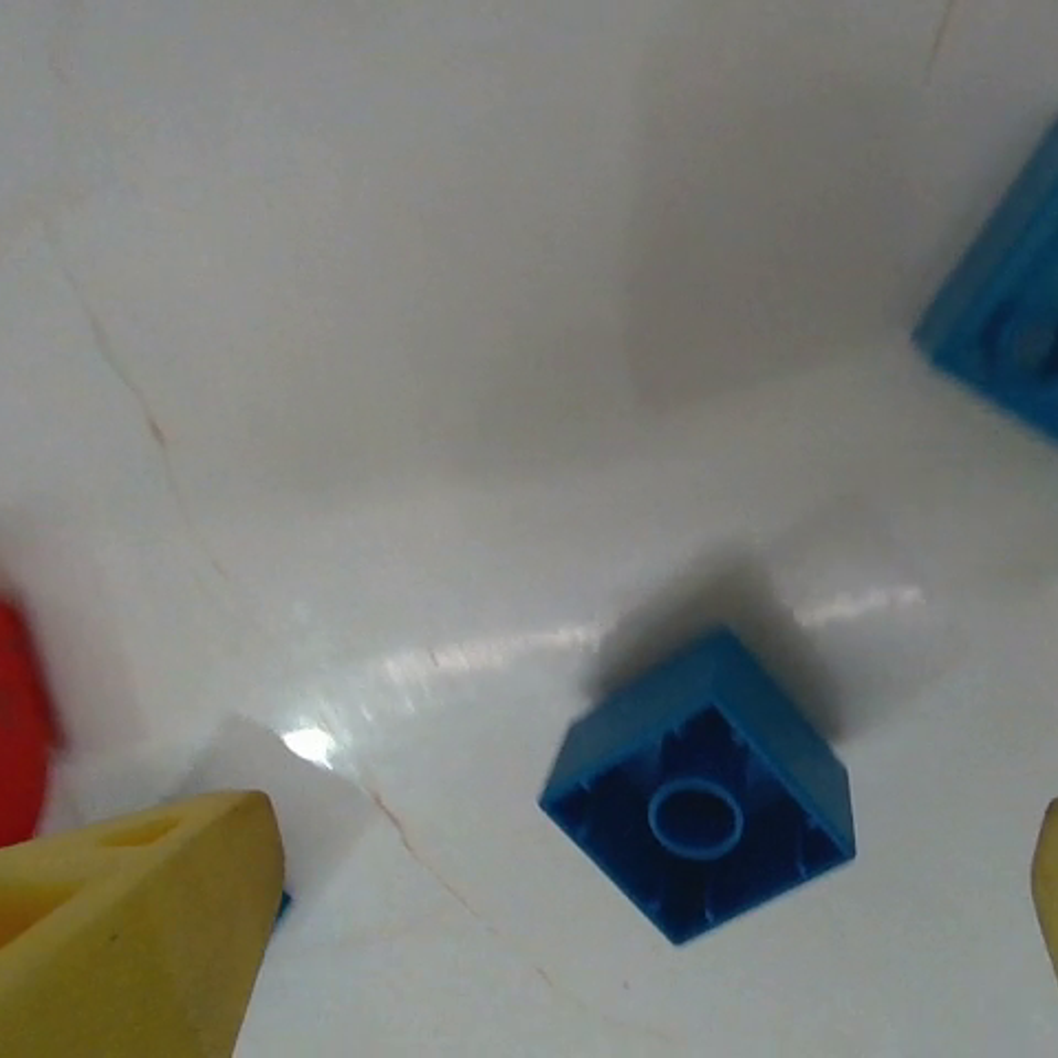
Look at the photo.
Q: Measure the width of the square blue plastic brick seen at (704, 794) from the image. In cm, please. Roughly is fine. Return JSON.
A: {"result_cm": 4}
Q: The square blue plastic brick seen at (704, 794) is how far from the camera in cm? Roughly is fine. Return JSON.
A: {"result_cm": 12}
